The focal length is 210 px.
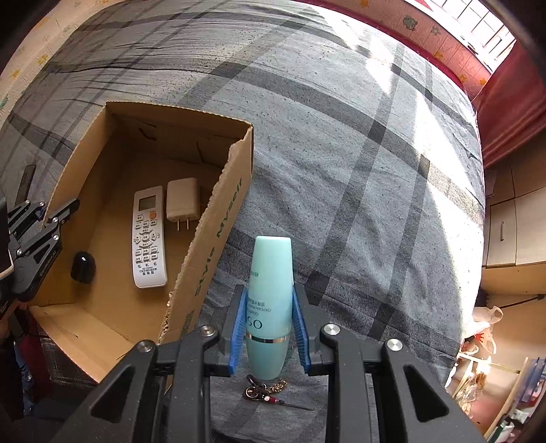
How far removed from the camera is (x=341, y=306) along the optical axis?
9.97 inches

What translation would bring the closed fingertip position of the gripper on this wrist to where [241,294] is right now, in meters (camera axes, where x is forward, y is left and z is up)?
(-0.025, 0.015, 0.007)

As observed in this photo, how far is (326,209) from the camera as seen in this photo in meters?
0.277

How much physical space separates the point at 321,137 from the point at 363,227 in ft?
0.503

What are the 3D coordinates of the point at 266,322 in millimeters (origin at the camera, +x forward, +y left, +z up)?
(102, 1, -44)

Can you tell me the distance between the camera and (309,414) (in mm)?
222

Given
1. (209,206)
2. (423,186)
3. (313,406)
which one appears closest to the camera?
(209,206)

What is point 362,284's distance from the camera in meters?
0.259

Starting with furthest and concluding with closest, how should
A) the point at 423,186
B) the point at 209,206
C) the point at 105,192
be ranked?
the point at 423,186, the point at 105,192, the point at 209,206

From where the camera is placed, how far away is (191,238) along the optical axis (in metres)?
0.258

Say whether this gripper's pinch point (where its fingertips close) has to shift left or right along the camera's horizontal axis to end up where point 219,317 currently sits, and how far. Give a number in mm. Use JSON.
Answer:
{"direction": "left", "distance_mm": 24}

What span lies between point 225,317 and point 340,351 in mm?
51

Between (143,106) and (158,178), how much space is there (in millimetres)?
115

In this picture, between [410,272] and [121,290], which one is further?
[410,272]

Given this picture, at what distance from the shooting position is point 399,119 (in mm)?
319

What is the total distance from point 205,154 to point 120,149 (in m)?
0.147

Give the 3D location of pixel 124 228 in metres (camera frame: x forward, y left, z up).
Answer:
(0.252, 0.210, 0.012)

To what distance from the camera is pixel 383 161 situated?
29.9 centimetres

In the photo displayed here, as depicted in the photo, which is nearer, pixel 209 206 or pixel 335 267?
pixel 209 206

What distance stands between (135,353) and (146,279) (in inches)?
7.60

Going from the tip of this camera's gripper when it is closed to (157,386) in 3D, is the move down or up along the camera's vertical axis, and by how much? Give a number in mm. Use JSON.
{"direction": "down", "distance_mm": 17}

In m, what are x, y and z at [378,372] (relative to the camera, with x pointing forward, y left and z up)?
(0.060, -0.042, -0.052)

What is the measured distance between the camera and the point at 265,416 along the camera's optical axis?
0.719 ft

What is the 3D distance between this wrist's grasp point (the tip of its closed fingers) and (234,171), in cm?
10.7

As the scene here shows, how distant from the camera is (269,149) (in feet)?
0.937

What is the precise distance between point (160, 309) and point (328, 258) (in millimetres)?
232
